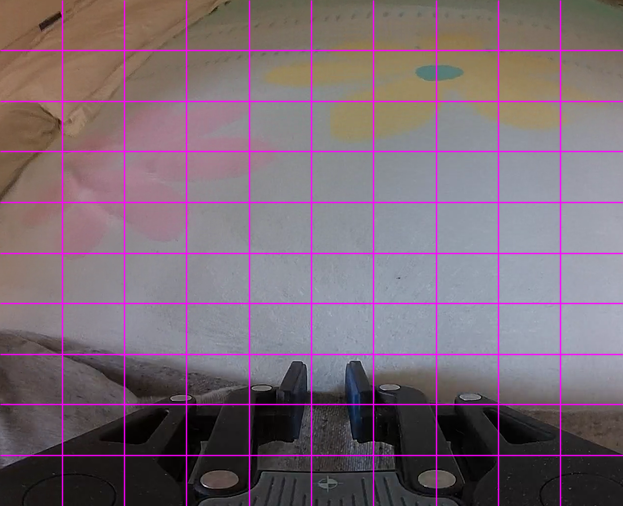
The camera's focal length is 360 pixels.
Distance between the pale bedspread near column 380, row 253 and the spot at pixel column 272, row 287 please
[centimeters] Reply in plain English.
~6.3 cm
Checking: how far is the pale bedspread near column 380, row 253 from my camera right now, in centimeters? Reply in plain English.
20.7 cm, roughly.
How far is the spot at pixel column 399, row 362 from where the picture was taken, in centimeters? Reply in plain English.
Around 16.5 cm.
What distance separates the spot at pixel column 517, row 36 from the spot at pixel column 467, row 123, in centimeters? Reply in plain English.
I get 26.9 cm.
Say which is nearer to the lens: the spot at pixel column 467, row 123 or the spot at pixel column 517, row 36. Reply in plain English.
The spot at pixel column 467, row 123, by the look of it.
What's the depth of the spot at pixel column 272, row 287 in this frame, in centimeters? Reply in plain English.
It's about 20.6 cm away.
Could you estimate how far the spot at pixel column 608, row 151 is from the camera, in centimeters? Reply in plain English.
22.7 cm.
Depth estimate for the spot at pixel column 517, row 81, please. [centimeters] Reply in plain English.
The depth is 30.6 cm.
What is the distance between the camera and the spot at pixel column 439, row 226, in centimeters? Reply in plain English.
Close to 21.1 cm.
